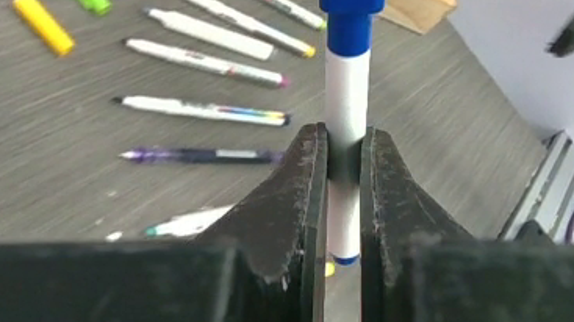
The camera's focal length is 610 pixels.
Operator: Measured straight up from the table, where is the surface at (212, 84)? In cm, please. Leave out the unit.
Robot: 0.0
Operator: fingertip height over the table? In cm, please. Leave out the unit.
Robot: 22.4
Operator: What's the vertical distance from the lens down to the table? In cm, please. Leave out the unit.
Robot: 31.9
